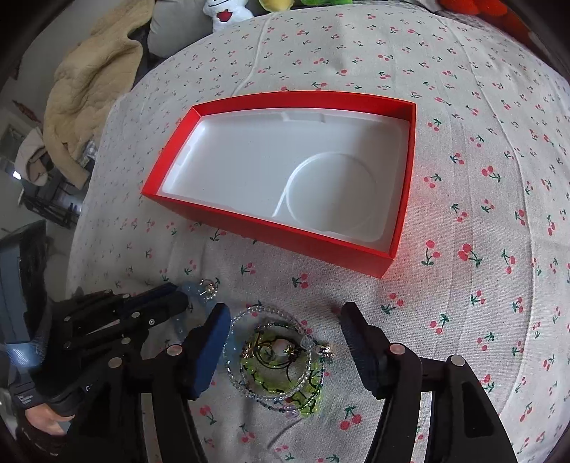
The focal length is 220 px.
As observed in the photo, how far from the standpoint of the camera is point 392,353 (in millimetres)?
71

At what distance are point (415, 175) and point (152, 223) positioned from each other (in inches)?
9.52

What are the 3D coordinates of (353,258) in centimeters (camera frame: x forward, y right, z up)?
(9.7, 3.1, -0.3)

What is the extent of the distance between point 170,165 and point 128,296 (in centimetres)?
11.6

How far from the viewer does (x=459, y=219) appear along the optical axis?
110 millimetres

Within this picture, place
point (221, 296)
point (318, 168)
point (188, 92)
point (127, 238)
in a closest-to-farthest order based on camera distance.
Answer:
point (318, 168), point (221, 296), point (127, 238), point (188, 92)

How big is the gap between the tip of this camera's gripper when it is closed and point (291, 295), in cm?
1.1

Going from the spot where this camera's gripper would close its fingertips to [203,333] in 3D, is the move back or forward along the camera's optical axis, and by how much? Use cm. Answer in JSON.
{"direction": "back", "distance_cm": 4.2}

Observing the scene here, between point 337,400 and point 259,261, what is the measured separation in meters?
0.11

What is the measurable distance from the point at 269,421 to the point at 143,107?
562 millimetres

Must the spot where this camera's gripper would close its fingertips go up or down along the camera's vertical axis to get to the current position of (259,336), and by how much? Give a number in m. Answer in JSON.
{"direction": "down", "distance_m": 0.020}

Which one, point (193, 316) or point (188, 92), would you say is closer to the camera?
point (193, 316)

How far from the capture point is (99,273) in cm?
22.4

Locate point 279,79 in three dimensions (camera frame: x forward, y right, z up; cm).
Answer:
(19.1, -0.8, 19.1)

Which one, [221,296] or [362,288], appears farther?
[221,296]

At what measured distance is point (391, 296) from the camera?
11.6cm

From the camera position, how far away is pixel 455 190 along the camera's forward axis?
11.6 centimetres

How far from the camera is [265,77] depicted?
20.4 cm

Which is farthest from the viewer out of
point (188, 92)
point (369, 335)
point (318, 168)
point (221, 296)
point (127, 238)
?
point (188, 92)

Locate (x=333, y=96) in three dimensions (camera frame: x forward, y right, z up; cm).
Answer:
(10.7, 2.9, 9.3)

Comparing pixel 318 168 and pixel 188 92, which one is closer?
pixel 318 168

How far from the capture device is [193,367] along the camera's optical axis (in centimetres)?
6.8

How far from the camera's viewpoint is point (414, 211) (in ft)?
0.41

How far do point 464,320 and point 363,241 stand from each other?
84mm

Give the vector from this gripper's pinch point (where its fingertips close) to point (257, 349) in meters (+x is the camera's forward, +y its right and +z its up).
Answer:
(0.004, -0.020, -0.029)

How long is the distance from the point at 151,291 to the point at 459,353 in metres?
0.23

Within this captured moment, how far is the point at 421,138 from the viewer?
0.13 m
